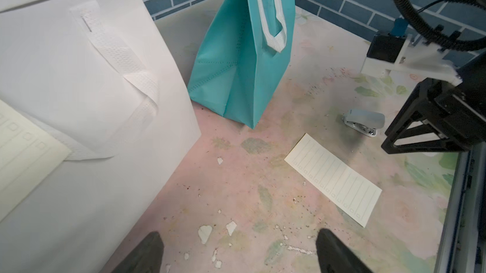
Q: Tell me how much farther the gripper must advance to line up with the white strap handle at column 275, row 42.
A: Roughly 250 millimetres.
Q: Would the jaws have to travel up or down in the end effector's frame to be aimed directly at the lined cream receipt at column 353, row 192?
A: The gripper should go down.
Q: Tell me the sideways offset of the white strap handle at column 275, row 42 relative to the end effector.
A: I'd say 55 millimetres to the right.
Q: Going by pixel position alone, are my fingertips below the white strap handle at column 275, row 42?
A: Yes.
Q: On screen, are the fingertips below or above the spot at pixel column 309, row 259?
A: In the image, the fingertips are above the spot at pixel column 309, row 259.
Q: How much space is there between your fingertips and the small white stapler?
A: About 353 millimetres straight-line.
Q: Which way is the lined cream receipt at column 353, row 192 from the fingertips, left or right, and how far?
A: My estimate is 178 millimetres to the right.
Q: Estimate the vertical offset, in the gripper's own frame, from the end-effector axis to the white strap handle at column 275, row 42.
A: The gripper should go 55 millimetres up.
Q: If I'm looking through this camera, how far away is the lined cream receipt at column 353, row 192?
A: About 303 millimetres from the camera.
